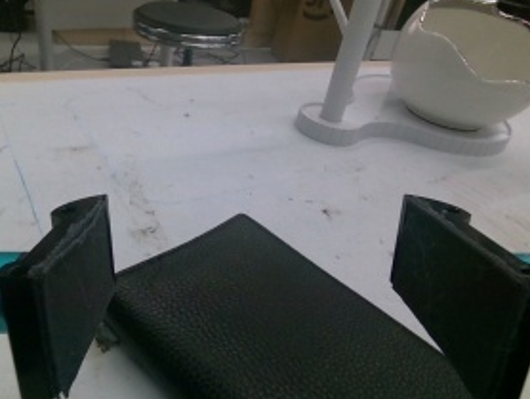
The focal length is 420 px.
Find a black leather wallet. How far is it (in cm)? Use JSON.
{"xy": [292, 367], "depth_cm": 15.5}
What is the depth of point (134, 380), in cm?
16.3
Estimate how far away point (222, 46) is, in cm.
114.6
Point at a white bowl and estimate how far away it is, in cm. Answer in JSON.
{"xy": [445, 65], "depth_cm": 34.9}
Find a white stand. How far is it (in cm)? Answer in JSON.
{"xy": [382, 119], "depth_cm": 38.6}
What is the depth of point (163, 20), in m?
1.096
